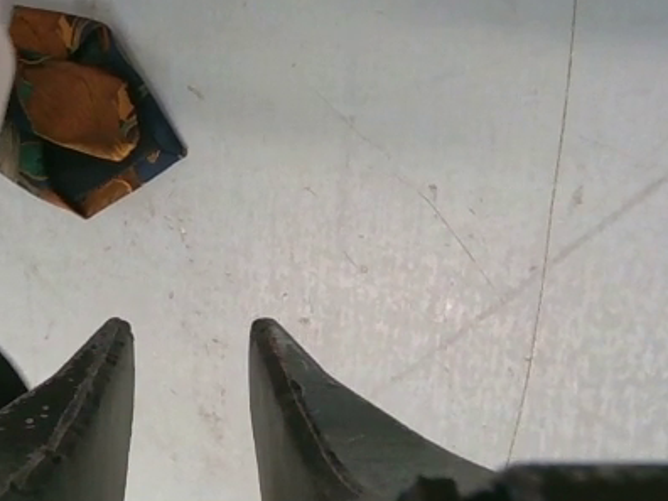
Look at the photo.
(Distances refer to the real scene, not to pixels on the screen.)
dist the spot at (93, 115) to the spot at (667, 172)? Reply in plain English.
Just about 7.1 in.
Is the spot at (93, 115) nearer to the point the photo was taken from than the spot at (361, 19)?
no
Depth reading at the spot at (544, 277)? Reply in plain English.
The spot at (544, 277) sits about 8.7 in away.
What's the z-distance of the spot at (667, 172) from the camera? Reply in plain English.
Maybe 7.8 in.
